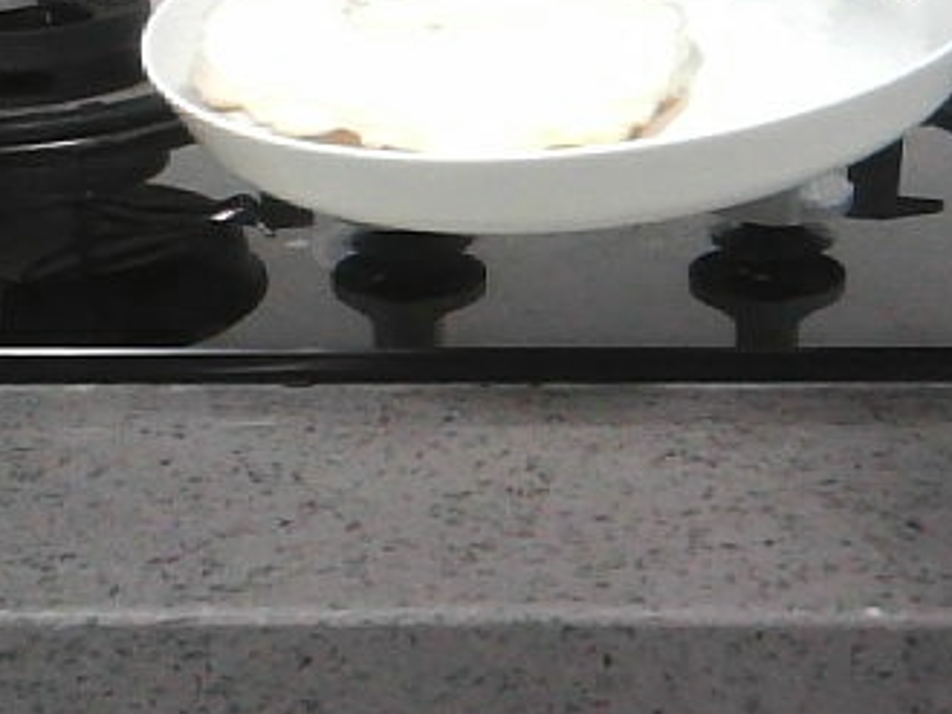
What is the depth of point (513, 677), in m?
0.237
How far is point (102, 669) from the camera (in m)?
0.237
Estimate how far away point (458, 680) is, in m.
0.237
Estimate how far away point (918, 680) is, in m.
0.236
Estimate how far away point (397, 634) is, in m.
0.234
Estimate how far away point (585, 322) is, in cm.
86.2
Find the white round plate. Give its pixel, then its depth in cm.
(542, 44), 56.1 cm
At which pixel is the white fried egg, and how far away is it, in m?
(403, 53), 0.535 m
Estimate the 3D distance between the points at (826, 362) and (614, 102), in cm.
7.8
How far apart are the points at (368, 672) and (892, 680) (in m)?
0.087
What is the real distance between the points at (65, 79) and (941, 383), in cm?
32.6
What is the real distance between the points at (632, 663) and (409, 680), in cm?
3.7
